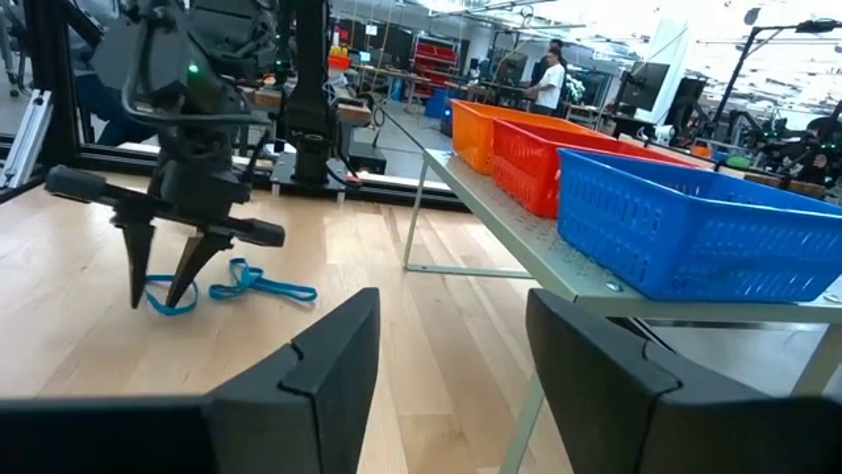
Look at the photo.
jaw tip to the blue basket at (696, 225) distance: 14.7 cm
